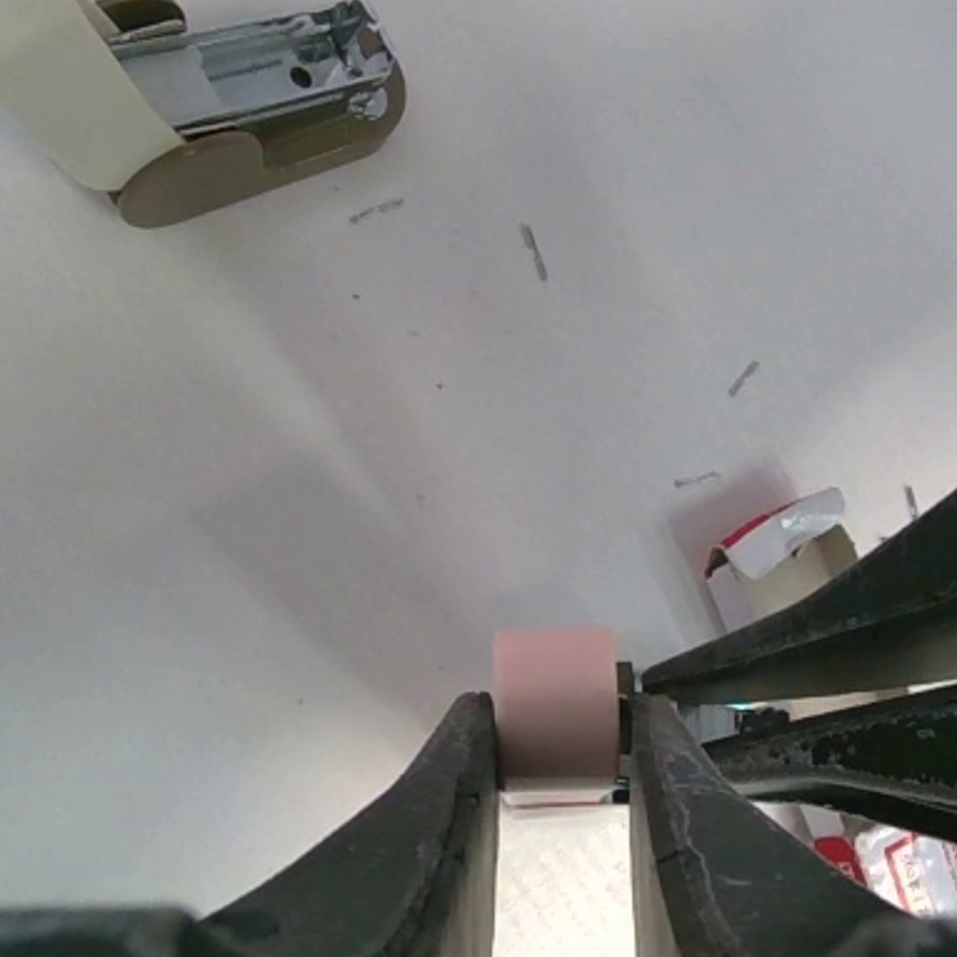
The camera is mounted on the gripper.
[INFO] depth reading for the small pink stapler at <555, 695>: 13.4 centimeters.
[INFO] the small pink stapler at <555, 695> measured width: 1.5 centimeters.
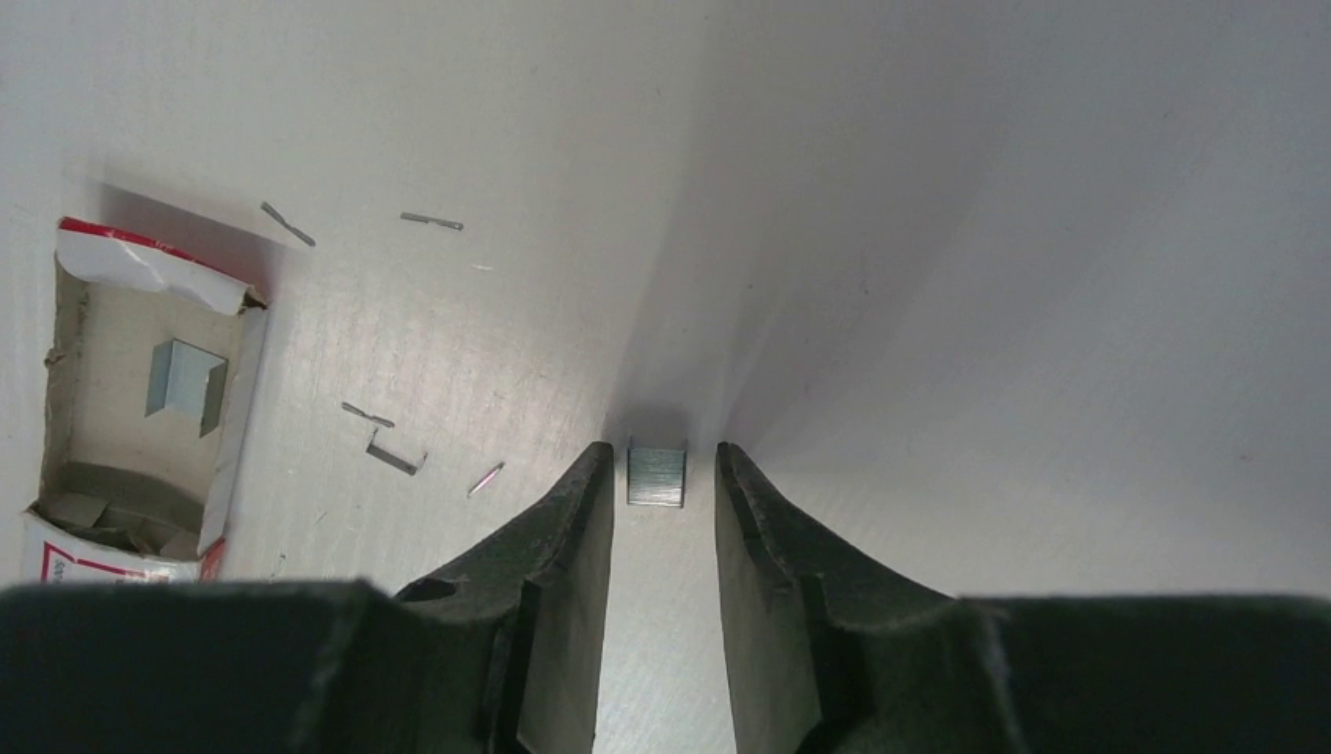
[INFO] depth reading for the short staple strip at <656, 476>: 15.3 centimeters.
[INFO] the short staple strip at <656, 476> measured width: 1.3 centimeters.
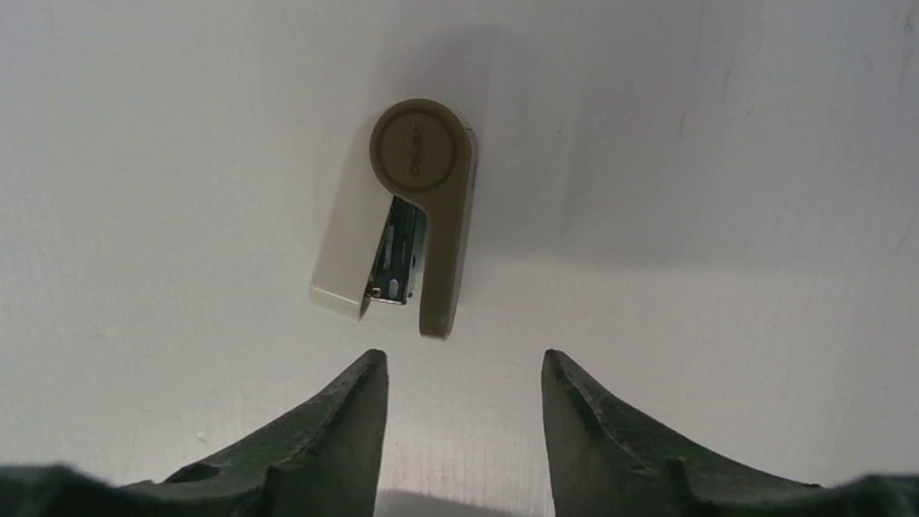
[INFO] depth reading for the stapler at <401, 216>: 15.4 centimeters.
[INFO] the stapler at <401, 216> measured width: 3.6 centimeters.
